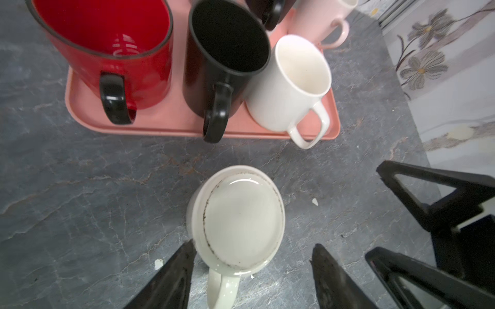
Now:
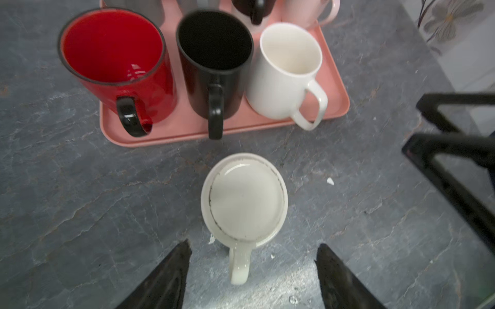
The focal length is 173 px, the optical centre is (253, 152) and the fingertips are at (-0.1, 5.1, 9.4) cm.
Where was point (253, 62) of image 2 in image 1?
[266, 70]
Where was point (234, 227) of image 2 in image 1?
[227, 250]
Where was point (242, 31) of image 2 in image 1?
[260, 34]
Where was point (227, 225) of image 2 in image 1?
[220, 248]
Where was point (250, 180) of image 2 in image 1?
[251, 198]
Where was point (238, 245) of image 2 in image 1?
[230, 272]
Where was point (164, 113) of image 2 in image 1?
[152, 101]
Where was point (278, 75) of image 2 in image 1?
[288, 89]
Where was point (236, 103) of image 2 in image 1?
[236, 106]
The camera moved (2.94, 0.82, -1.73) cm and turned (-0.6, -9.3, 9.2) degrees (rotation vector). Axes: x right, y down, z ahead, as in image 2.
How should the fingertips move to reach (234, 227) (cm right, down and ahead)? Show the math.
In image 1: (227, 250)
Lens distortion: small
Without the rotation = (227, 250) rotated by (0.6, 9.3, -9.2) degrees = (271, 248)
Parallax in x = 271 - 234 = 37 px
Pixels from centre = 271 - 253 = 18 px
Depth = (focal length * move right - pixels from centre * move ahead) / parallax = (173 * 2.94 - 18 * (-1.73)) / 37 = (508.62 - (-31.14)) / 37 = 539.76 / 37 = 14.6 cm
Right of the camera ~ -1.6 cm
Down from the camera ~ 5.9 cm
Offset = (right, down, depth) - fingertips = (-1.6, 5.9, 14.6) - (-0.1, 5.1, 9.4) = (-1.5, 0.8, 5.2) cm
Between the fingers? no
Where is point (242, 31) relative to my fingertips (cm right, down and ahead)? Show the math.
In image 1: (260, 34)
Lens distortion: small
Without the rotation = (260, 34) rotated by (0.6, 9.3, -9.2) degrees = (269, 28)
Parallax in x = 269 - 242 = 27 px
Pixels from centre = 269 - 253 = 16 px
Depth = (focal length * move right - pixels from centre * move ahead) / parallax = (173 * 2.94 - 16 * (-1.73)) / 27 = (508.62 - (-27.68)) / 27 = 536.3 / 27 = 19.9 cm
Right of the camera ~ -1.2 cm
Down from the camera ~ -13.1 cm
Offset = (right, down, depth) - fingertips = (-1.2, -13.1, 19.9) - (-0.1, 5.1, 9.4) = (-1.1, -18.2, 10.5) cm
Between the fingers? no
